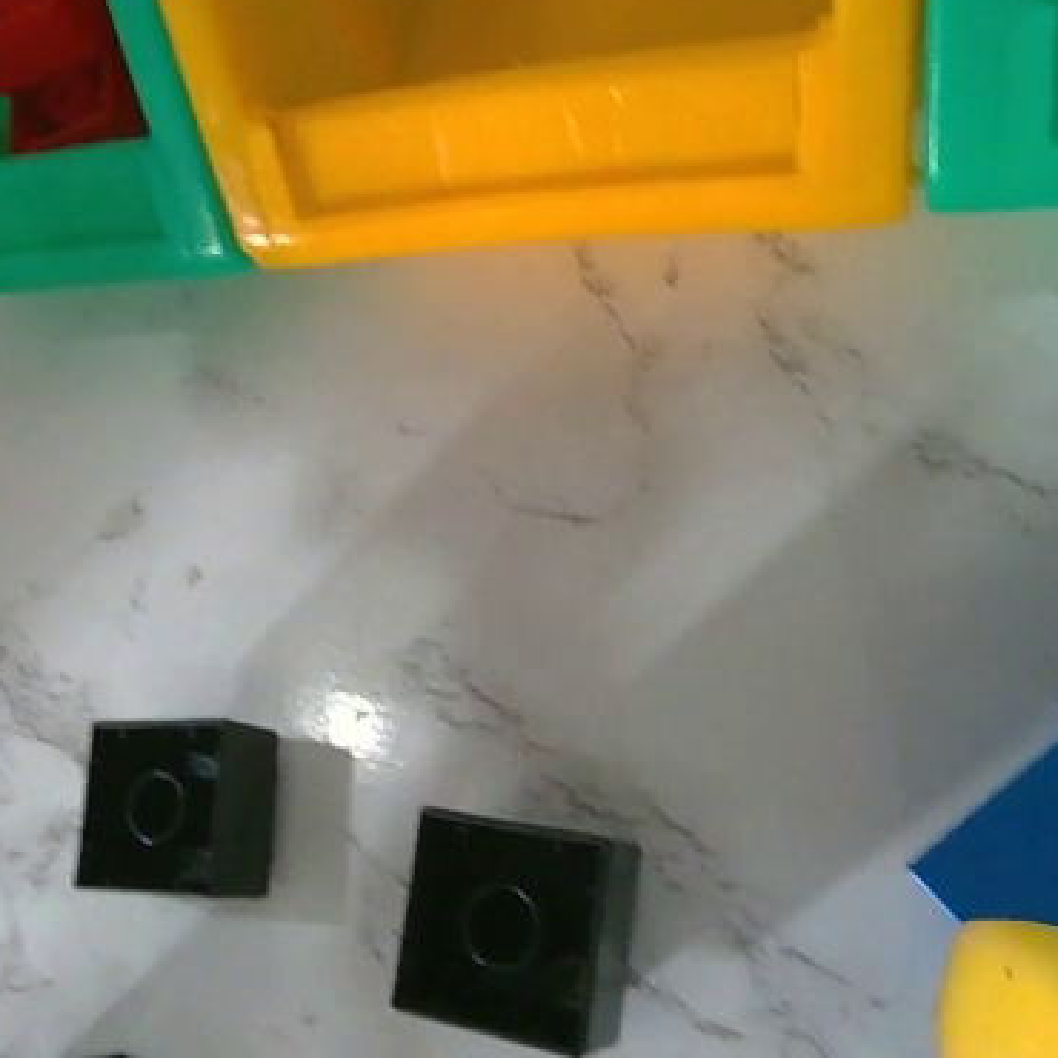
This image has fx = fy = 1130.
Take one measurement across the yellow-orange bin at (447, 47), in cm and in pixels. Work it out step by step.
True size ≈ 12.0 cm
Edge pixels: (178, 55), (916, 55)
Apparent size = 916 − 178 = 738 px
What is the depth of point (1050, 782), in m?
0.122
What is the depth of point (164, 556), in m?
0.251
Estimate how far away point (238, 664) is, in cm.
23.4
